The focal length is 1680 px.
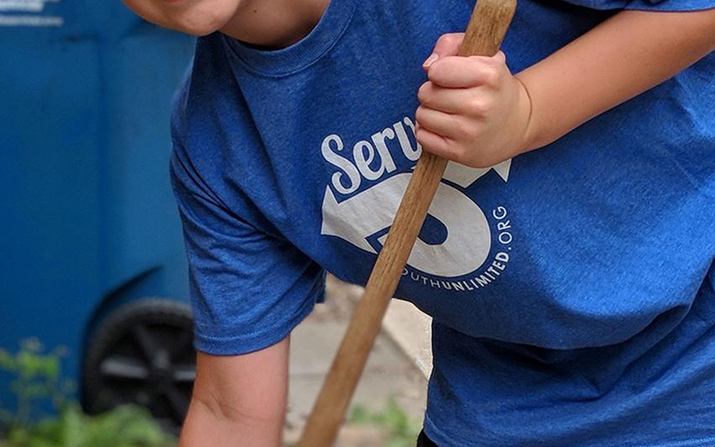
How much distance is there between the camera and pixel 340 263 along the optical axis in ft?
5.62

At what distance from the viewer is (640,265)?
1.61m

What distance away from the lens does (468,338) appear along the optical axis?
179 cm

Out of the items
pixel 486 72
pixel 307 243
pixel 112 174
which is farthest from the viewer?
pixel 112 174

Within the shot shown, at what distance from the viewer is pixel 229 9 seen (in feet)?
4.87

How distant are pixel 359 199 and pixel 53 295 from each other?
2.11m

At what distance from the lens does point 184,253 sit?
3777mm

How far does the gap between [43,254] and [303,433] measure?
87.7 inches

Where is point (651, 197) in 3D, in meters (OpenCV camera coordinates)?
(0.28, -0.02, 1.63)

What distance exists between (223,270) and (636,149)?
426 mm

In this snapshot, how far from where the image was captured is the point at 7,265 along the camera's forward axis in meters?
3.58

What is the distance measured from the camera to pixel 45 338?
3663mm

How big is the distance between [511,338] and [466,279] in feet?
0.28

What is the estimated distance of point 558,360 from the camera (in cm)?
173

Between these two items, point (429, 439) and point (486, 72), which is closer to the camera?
point (486, 72)

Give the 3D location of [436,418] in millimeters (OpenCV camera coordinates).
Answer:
(83, 205, 1773)

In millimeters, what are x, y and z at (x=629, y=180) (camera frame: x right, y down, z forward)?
(258, -41, 1622)

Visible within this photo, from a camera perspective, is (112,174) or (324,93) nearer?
(324,93)

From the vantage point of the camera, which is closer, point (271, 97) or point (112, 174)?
point (271, 97)

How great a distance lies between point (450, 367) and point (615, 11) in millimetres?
451

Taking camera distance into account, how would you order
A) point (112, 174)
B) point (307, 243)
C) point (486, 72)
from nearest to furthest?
point (486, 72) → point (307, 243) → point (112, 174)

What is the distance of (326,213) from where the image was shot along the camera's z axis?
1.65 metres

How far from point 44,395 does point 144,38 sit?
84cm
